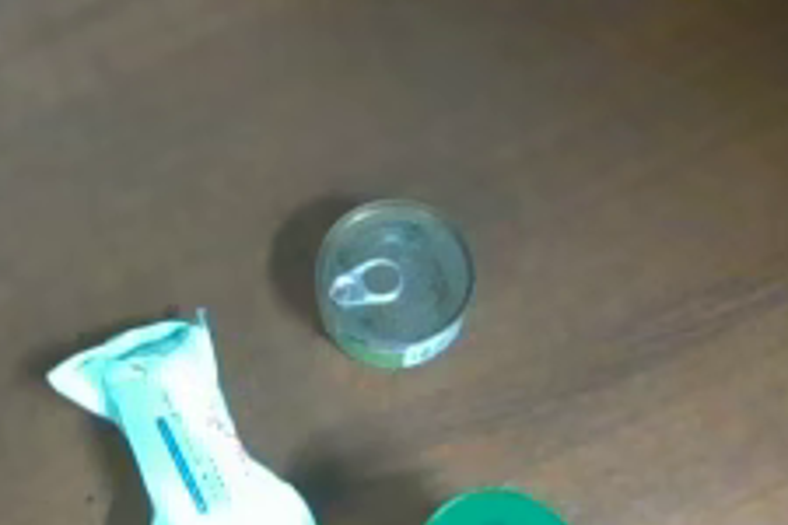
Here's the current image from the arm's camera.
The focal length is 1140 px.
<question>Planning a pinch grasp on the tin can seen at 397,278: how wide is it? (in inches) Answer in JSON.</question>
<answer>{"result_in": 2.8}</answer>
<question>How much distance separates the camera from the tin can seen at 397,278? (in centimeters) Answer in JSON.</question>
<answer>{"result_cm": 54.0}</answer>
